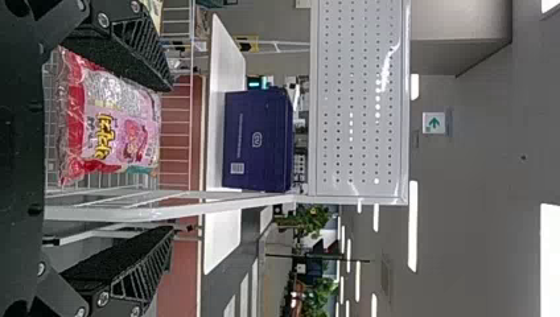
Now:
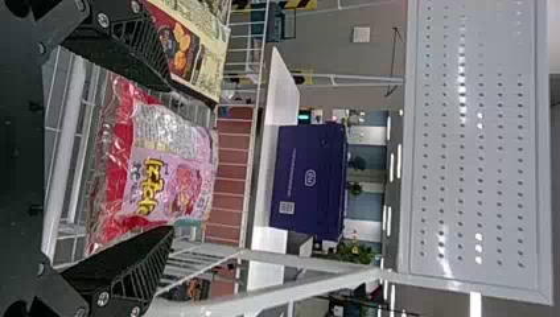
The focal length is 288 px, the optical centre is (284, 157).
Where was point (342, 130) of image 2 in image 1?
[284, 94]
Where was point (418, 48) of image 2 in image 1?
[319, 20]
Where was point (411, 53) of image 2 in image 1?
[314, 24]
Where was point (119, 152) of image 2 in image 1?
[75, 108]
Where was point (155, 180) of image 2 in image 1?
[107, 131]
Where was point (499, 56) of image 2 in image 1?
[378, 27]
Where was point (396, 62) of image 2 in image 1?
hidden
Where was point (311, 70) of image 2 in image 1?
[256, 37]
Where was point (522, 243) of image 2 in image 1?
[390, 166]
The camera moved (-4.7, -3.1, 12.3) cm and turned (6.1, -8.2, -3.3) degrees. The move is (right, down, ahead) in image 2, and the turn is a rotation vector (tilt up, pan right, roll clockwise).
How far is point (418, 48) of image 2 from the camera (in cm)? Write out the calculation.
Match in image 1: (319, 20)
Lens distortion: small
With the camera's turn undone = (319, 20) rotated by (-6.1, 8.2, 3.3) degrees = (366, 56)
Disparity in x = 366 - 418 = -52 px
Pixels from centre = 366 - 284 = 82 px
Depth = (focal length * move right - pixels from centre * move ahead) / disparity = (288 * (-4.7) - 82 * 12.3) / (-52) = (-1353.6 - 1008.6) / (-52) = -2362.2 / (-52) = 45.4 cm
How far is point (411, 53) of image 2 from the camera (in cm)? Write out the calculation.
Match in image 1: (314, 24)
Lens distortion: small
With the camera's turn undone = (314, 24) rotated by (-6.1, 8.2, 3.3) degrees = (361, 60)
Disparity in x = 361 - 411 = -50 px
Pixels from centre = 361 - 284 = 77 px
Depth = (focal length * move right - pixels from centre * move ahead) / disparity = (288 * (-4.7) - 77 * 12.3) / (-50) = (-1353.6 - 947.1) / (-50) = -2300.7 / (-50) = 46.0 cm
